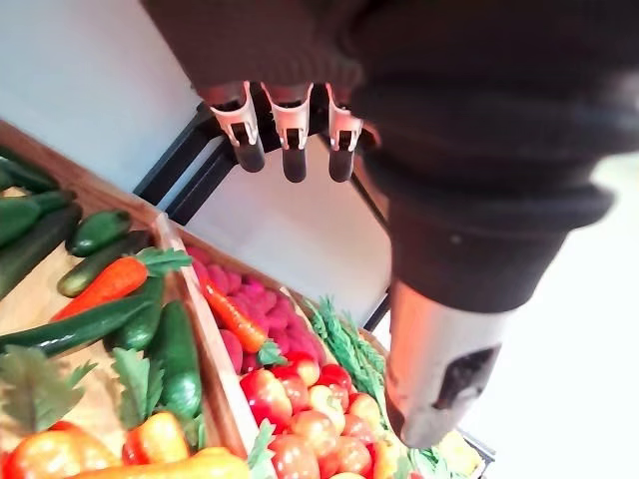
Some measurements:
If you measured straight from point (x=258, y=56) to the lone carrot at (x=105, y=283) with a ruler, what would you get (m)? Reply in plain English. Measured in 3D, the distance from point (x=258, y=56) to the lone carrot at (x=105, y=283) is 0.358 m.
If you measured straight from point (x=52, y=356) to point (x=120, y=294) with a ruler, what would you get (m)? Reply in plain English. Measured in 3D, the distance from point (x=52, y=356) to point (x=120, y=294) is 0.101 m.
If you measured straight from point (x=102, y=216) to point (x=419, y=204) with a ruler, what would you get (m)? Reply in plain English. Measured in 3D, the distance from point (x=102, y=216) to point (x=419, y=204) is 0.477 m.
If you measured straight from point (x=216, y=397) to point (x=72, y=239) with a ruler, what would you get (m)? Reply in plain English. Measured in 3D, the distance from point (x=216, y=397) to point (x=72, y=239) is 0.264 m.
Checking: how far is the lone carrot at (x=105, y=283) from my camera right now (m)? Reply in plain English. The camera sees the lone carrot at (x=105, y=283) at a depth of 0.329 m.
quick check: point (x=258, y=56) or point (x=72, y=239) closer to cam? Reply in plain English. Between point (x=258, y=56) and point (x=72, y=239), the one that comes first in depth is point (x=258, y=56).
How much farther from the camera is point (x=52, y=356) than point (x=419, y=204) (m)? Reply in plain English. Relative to the camera, point (x=52, y=356) is deeper than point (x=419, y=204) by 0.182 m.
